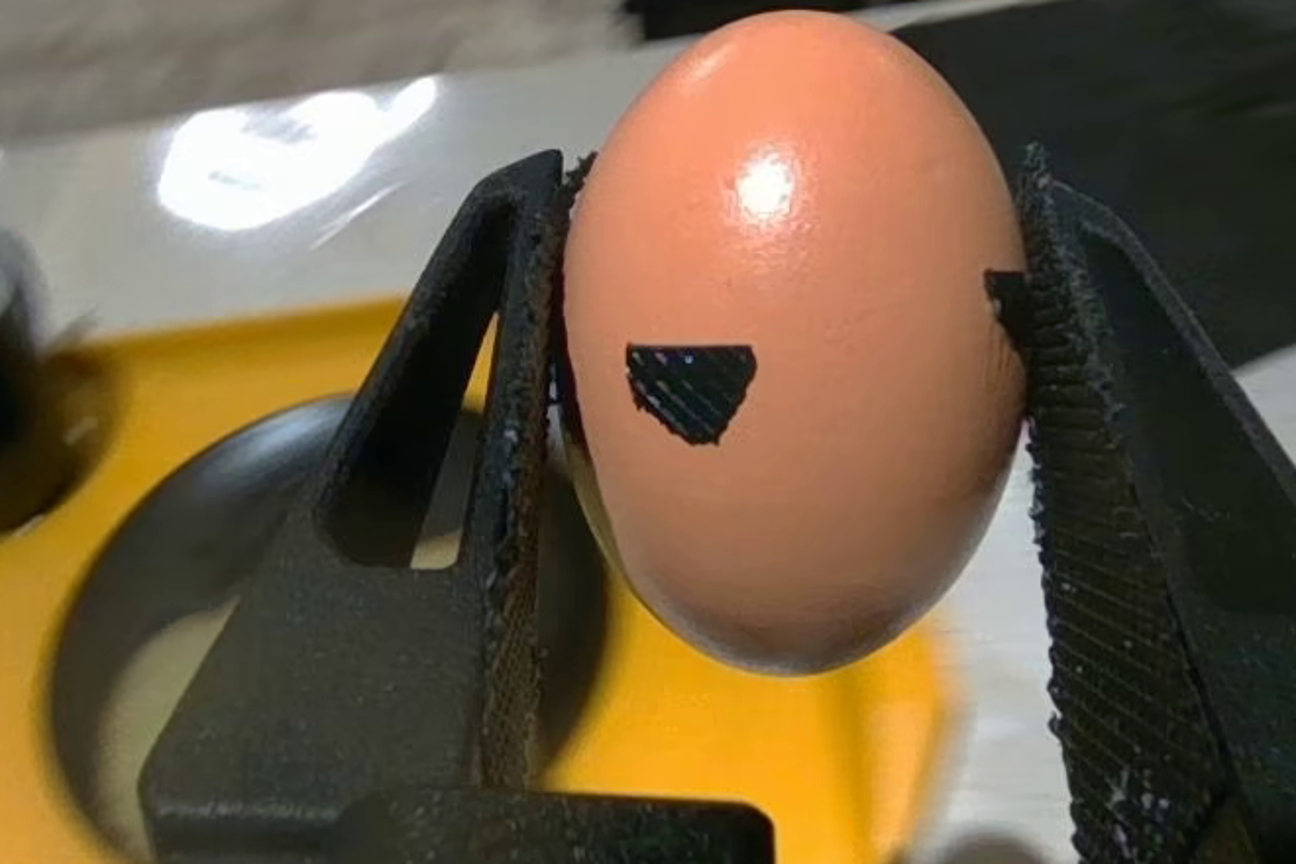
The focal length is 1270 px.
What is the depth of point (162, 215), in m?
0.653
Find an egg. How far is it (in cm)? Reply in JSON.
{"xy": [792, 336], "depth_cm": 9.5}
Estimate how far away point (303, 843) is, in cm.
6.5
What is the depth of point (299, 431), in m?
0.513
